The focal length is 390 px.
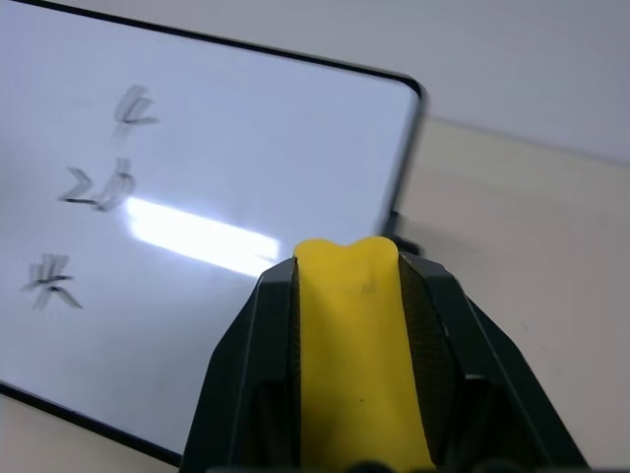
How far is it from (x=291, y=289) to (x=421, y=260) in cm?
3.4

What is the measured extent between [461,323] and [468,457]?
0.023 metres

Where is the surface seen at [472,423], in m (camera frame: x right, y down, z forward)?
(0.027, 0.031, 0.064)

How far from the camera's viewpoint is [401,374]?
0.085 meters

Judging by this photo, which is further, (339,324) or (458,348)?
(339,324)

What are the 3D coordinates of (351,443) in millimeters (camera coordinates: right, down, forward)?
(9, 42, 79)

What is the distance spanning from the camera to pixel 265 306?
2.88 inches

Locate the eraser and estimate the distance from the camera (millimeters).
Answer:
(355, 346), 90 millimeters

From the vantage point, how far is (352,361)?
8.8cm

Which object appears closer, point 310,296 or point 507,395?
point 507,395

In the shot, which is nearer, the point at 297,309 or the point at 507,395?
the point at 507,395

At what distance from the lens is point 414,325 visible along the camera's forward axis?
0.085m

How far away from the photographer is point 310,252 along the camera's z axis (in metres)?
0.102

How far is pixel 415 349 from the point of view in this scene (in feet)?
0.276

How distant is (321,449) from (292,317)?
2.9 cm

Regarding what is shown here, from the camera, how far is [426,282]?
0.258ft

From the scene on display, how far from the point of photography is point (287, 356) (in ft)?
0.209

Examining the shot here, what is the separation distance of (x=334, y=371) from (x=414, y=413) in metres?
0.019
